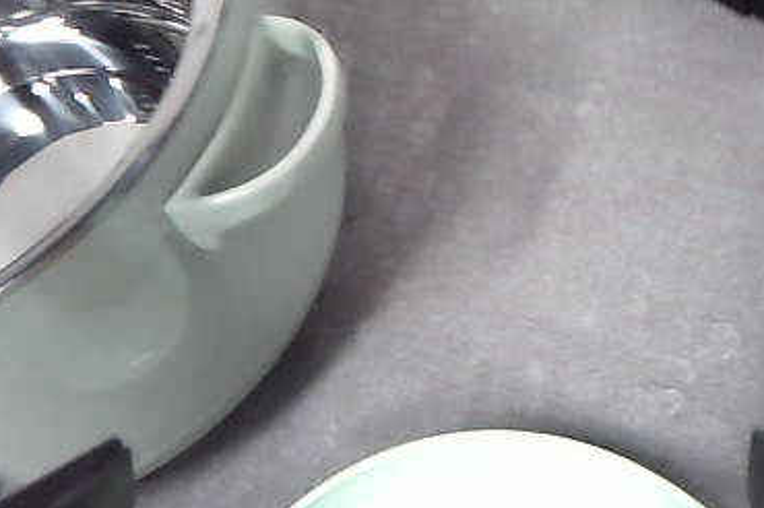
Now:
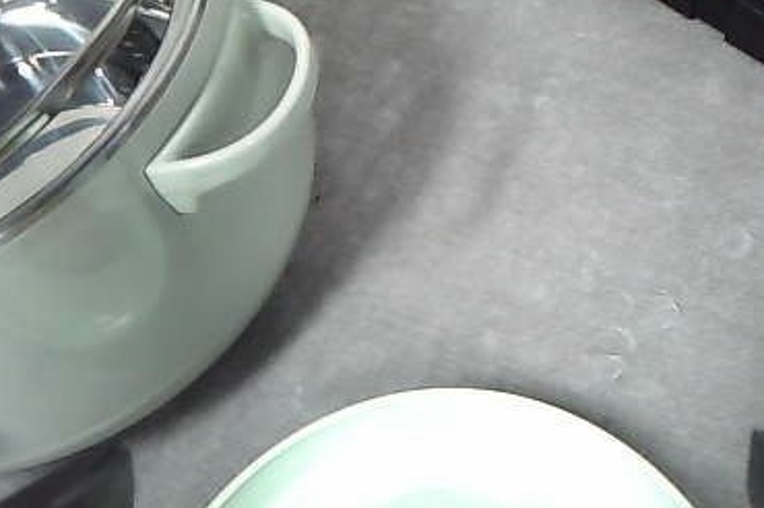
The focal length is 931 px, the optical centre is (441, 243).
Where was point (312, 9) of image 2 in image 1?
[340, 15]
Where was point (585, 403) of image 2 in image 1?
[639, 443]
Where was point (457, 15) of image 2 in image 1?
[493, 17]
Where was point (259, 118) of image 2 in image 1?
[284, 147]
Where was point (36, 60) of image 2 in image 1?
[52, 79]
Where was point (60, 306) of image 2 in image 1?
[75, 356]
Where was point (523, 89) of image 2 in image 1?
[565, 97]
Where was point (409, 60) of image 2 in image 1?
[443, 68]
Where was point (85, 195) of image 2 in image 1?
[97, 239]
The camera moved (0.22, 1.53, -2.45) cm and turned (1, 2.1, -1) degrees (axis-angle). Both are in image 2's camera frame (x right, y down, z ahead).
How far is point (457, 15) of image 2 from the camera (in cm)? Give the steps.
In image 1: (493, 17)
Lens distortion: small
Without the rotation = (493, 17) rotated by (-1, -2.1, 1) degrees = (462, 35)
Parallax in y = 35 - 15 = 20 px
Pixels from centre = 35 - 243 = -208 px
Depth = (focal length * move down - pixels from centre * move ahead) / parallax = (931 * 1.53 - (-208) * (-2.45)) / 20 = (1424.43 - 509.6) / 20 = 914.83 / 20 = 45.7 cm
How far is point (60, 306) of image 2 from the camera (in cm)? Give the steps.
In image 1: (75, 356)
Lens distortion: small
Without the rotation = (75, 356) rotated by (-1, -2.1, 1) degrees = (32, 368)
Parallax in y = 368 - 306 = 62 px
Pixels from centre = 368 - 243 = 125 px
Depth = (focal length * move down - pixels from centre * move ahead) / parallax = (931 * 1.53 - 125 * (-2.45)) / 62 = (1424.43 - (-306.25)) / 62 = 1730.68 / 62 = 27.9 cm
